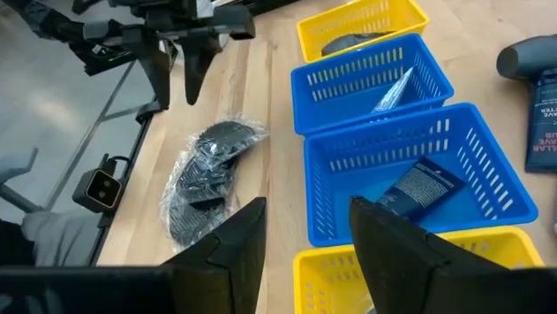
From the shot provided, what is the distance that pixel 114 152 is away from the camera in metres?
2.032

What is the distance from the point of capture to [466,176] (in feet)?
0.848

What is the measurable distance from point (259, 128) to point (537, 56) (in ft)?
1.010

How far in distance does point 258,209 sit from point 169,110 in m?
0.477

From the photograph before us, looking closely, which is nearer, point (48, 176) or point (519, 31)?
point (519, 31)

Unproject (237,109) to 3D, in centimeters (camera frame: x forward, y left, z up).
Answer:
(44.9, 6.5, 7.5)

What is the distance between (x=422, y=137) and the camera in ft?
0.898

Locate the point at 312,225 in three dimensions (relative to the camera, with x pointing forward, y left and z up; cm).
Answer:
(22.7, -2.7, -5.4)

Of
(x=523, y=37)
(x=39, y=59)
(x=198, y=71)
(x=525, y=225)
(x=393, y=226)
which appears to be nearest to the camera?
(x=393, y=226)

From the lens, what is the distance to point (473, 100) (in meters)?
0.313

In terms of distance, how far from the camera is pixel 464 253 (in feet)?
0.206

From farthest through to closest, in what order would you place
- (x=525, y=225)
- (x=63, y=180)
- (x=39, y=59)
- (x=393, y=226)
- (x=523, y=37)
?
(x=39, y=59) → (x=63, y=180) → (x=523, y=37) → (x=525, y=225) → (x=393, y=226)

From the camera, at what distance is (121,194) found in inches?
16.26

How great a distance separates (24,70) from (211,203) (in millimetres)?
4835

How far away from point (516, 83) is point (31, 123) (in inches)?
145.90

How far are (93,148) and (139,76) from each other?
845 mm

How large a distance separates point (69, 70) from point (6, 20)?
1.155 m

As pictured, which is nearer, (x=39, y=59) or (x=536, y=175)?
(x=536, y=175)

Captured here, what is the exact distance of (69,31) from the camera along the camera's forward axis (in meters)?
0.657

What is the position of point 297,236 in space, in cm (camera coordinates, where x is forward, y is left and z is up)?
(28.8, -1.9, -8.0)

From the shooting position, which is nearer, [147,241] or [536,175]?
[536,175]

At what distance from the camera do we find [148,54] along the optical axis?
0.310 m

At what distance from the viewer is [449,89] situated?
25.9 centimetres
